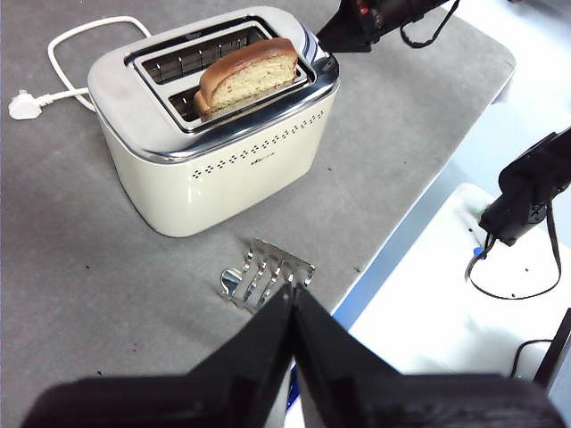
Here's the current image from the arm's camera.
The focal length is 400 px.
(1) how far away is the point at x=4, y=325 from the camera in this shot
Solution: Roughly 43.7 cm.
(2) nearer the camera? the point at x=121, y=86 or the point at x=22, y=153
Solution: The point at x=121, y=86.
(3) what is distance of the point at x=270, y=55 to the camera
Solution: Roughly 37.2 cm.
